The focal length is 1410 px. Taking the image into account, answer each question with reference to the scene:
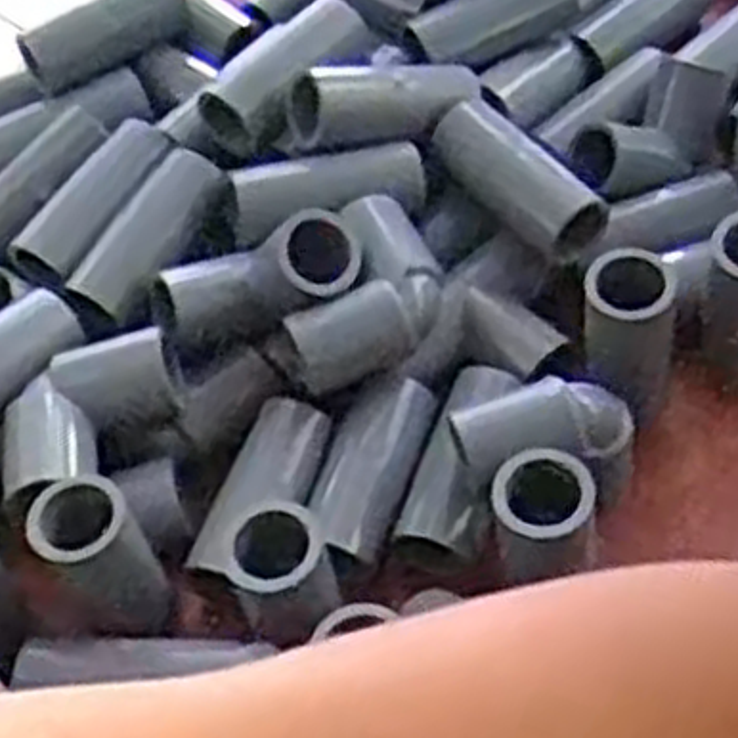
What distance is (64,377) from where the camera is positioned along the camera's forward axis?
46.8 cm

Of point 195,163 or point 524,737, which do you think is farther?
point 195,163

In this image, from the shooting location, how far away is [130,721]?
0.791 feet

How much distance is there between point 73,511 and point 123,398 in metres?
0.059

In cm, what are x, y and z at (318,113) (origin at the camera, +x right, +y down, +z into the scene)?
(-1.8, -9.3, 50.9)

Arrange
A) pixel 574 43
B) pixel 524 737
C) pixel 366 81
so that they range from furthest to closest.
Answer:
pixel 574 43, pixel 366 81, pixel 524 737

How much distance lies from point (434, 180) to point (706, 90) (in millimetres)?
119

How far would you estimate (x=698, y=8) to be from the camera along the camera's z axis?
23.34 inches

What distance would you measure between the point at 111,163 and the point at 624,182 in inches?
7.85

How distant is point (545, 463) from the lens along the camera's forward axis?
16.30 inches

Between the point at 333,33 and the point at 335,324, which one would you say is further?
the point at 333,33

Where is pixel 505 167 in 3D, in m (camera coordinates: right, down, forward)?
(0.051, -0.074, 0.514)

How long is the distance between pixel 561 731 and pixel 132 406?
9.14 inches

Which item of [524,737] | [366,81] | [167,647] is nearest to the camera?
[524,737]

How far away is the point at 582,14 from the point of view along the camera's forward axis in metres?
0.578

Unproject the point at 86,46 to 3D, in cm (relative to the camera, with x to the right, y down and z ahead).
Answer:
(-11.5, -13.2, 57.8)

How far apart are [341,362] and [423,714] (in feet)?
0.709

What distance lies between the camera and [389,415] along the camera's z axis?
489mm

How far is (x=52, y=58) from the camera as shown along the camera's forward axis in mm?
582

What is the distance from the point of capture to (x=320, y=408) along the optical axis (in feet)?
1.595

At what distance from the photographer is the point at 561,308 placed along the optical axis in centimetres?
50.7

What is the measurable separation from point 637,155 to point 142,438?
21.7cm
